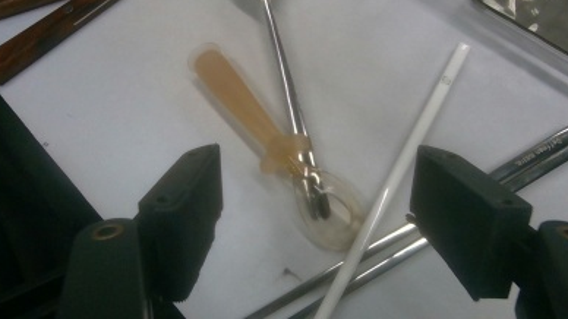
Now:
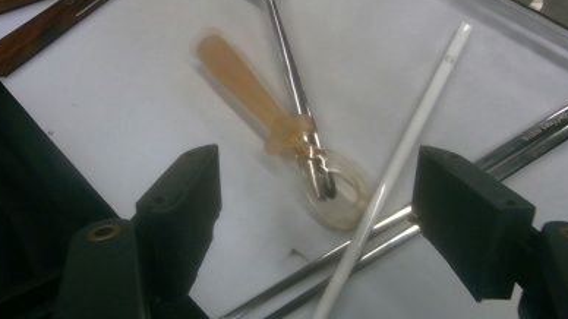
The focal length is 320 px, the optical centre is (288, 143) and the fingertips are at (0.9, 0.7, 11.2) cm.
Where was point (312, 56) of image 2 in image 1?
[309, 73]
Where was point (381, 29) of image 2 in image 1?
[379, 47]
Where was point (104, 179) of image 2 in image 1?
[98, 191]
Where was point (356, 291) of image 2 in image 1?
[348, 312]
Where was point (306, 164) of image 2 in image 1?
[301, 183]
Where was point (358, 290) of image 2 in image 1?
[351, 311]
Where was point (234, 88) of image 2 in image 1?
[231, 105]
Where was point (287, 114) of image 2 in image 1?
[283, 133]
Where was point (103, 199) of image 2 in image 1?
[97, 211]
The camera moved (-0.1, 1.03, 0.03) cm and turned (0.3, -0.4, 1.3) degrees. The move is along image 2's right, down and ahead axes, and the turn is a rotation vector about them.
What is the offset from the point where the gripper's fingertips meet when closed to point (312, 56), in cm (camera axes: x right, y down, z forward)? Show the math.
Match in image 1: (309, 73)
Lens distortion: small
Without the rotation = (309, 73) rotated by (-0.3, 0.4, -1.3) degrees = (310, 74)
Shift in y = 74 - 56 = 18 px
Pixels from centre = 74 - 143 = -69 px
Depth = (focal length * move down - pixels from centre * move ahead) / shift = (320 * 1.03 - (-69) * 0.03) / 18 = (329.6 - (-2.07)) / 18 = 331.67 / 18 = 18.4 cm
Right of the camera = (x - centre x) * depth / focal length = (312 - 288) * 18.4 / 320 = 1.4 cm
Down from the camera = (y - centre y) * depth / focal length = (56 - 143) * 18.4 / 320 = -5.0 cm
Offset = (right, down, depth) - fingertips = (1.4, -5.0, 18.4) - (0.9, 0.7, 11.2) = (0.5, -5.7, 7.2) cm
Between the fingers? no
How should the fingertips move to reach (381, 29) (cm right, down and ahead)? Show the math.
Match in image 1: (379, 47)
Lens distortion: small
Without the rotation = (379, 47) rotated by (-0.3, 0.4, -1.3) degrees = (379, 47)
Shift in y = 47 - 29 = 18 px
Pixels from centre = 47 - 143 = -96 px
Depth = (focal length * move down - pixels from centre * move ahead) / shift = (320 * 1.03 - (-96) * 0.03) / 18 = (329.6 - (-2.88)) / 18 = 332.48 / 18 = 18.5 cm
Right of the camera = (x - centre x) * depth / focal length = (381 - 288) * 18.5 / 320 = 5.4 cm
Down from the camera = (y - centre y) * depth / focal length = (29 - 143) * 18.5 / 320 = -6.6 cm
Offset = (right, down, depth) - fingertips = (5.4, -6.6, 18.5) - (0.9, 0.7, 11.2) = (4.5, -7.3, 7.3) cm
Between the fingers? no
